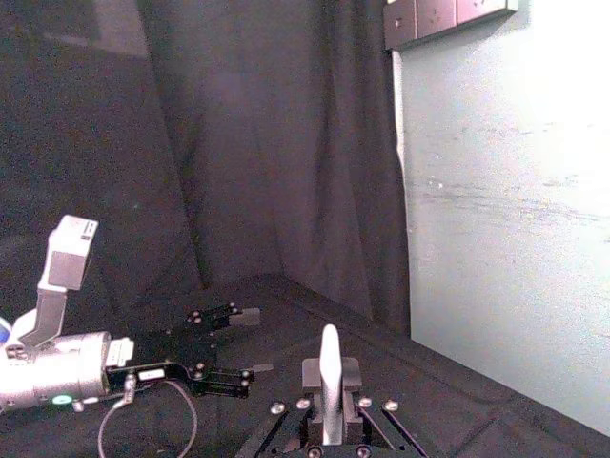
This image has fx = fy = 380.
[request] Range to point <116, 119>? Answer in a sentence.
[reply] The distance between the lens and point <116, 119> is 69.7 cm.
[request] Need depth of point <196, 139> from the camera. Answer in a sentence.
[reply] Looking through the camera, point <196, 139> is about 77.0 cm away.
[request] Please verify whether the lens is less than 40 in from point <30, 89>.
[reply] yes
